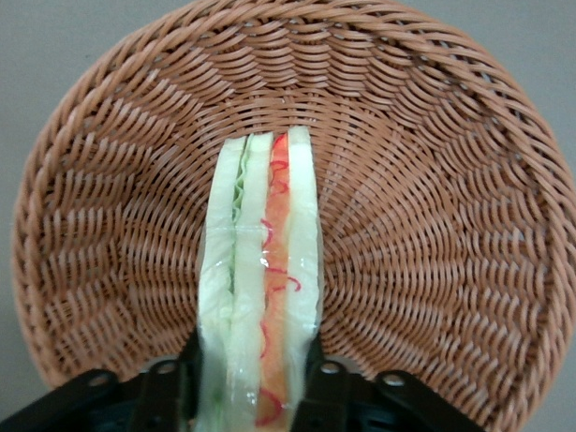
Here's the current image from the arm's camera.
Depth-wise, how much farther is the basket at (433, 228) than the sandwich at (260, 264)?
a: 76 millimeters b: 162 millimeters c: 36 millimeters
a: 76 millimeters
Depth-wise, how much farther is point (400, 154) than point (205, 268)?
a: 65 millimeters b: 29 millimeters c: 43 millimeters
a: 65 millimeters
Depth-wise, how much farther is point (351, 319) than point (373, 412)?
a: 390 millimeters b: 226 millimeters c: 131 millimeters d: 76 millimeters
c: 131 millimeters
